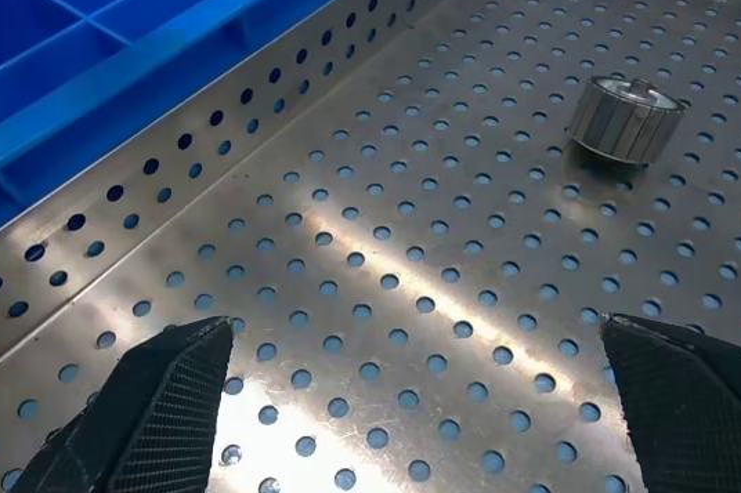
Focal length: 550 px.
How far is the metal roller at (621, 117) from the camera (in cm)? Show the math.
Real size ≈ 3.8 cm
Edge pixels: (581, 97), (667, 140)
Size in the image = √((667 − 581)² + (140 − 97)²) = 96 px
Distance from the camera = focal length × real size / size in the image = 550 × 3.8 / 96 = 21.8 cm
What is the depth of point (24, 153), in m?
0.172
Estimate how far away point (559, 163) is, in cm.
23.7
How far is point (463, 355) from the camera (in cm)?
18.9
